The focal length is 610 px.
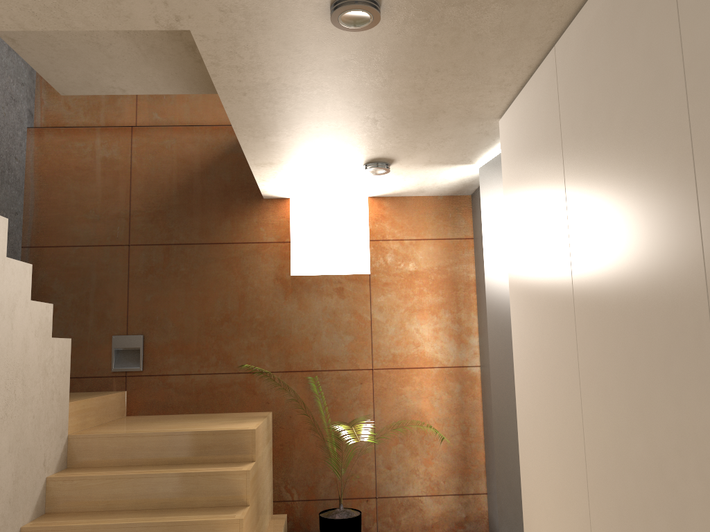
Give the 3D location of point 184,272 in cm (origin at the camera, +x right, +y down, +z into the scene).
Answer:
(-128, 5, 461)

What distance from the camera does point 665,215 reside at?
1629 mm

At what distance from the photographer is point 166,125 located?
4759 mm

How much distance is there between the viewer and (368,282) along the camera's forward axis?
4653 mm

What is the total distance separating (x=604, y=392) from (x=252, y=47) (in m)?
1.79

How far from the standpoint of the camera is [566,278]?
232 cm

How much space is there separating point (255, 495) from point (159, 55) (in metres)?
2.39

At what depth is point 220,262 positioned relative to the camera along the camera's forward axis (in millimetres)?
4629

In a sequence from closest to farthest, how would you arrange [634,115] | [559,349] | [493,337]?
1. [634,115]
2. [559,349]
3. [493,337]

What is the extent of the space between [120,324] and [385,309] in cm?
196

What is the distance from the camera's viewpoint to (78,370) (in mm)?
4479

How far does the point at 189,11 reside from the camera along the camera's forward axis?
2113 mm

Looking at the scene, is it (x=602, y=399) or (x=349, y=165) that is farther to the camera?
(x=349, y=165)

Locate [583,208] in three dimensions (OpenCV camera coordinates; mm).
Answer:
(800, -200, 2153)

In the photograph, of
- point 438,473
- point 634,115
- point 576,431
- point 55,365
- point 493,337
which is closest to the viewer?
point 634,115

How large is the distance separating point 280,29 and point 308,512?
11.2ft

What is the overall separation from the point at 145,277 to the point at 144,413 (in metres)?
1.00

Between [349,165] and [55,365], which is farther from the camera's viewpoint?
[349,165]

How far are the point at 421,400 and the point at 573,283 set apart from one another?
8.17 ft

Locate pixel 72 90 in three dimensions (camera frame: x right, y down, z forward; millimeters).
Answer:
(-1567, -975, 3410)

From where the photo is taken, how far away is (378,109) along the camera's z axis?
3.02 metres

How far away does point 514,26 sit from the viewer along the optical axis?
7.45 feet

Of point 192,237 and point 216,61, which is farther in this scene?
point 192,237
